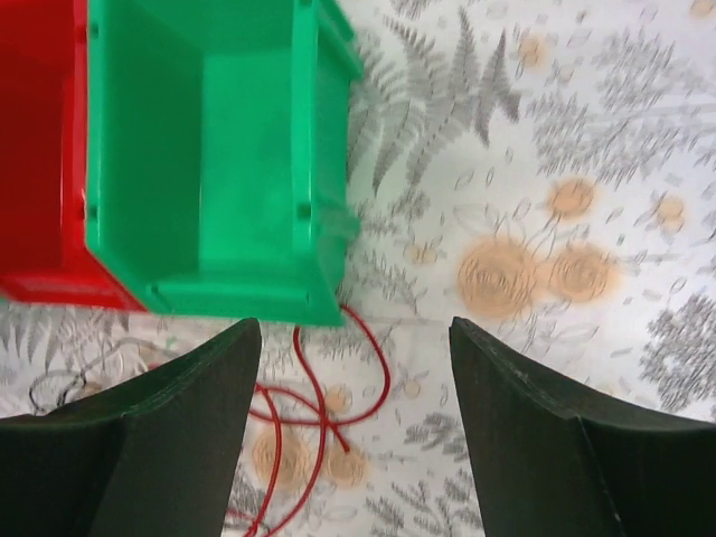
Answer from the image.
Check: the point at [104, 101] nearer than 20 inches to camera? Return a boolean. Answer: True
Check: the point at [385, 215] nearer than 5.5 inches to camera? Return a boolean. Answer: False
Check: the point at [112, 514] nearer than 5 inches to camera? Return a boolean. Answer: True
